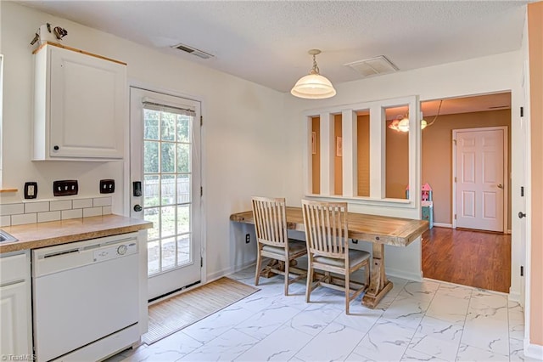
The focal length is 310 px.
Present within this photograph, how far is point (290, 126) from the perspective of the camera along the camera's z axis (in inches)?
180

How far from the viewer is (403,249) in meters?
3.59

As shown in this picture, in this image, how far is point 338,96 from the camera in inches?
161

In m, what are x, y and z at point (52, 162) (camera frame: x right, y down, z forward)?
(-1.61, -0.13, 2.27)

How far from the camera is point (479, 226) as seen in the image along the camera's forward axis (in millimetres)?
6125

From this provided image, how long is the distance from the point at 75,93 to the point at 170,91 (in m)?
1.02

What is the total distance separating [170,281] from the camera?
308 centimetres

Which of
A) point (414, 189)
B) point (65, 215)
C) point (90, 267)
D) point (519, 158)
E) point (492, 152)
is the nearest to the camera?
point (90, 267)

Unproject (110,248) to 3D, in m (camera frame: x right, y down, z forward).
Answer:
(-1.04, 0.43, 2.00)

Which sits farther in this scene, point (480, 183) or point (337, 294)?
point (480, 183)

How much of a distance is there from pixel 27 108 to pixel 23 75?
223mm

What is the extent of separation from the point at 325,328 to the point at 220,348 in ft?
2.74

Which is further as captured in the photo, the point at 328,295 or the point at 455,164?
the point at 455,164

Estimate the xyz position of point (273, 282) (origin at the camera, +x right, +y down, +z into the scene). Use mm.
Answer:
(24, 1124, 3439)

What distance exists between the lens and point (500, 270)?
378 cm

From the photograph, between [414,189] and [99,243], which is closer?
[99,243]

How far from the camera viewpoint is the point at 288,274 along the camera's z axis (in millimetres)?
3338

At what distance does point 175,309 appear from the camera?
9.11 ft

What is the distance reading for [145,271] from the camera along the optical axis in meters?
2.22

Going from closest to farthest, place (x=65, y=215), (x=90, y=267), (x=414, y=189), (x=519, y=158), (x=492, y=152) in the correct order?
(x=90, y=267)
(x=65, y=215)
(x=519, y=158)
(x=414, y=189)
(x=492, y=152)

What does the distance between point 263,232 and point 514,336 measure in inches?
86.8

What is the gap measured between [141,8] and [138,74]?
749 mm

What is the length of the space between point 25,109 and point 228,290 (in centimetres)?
233
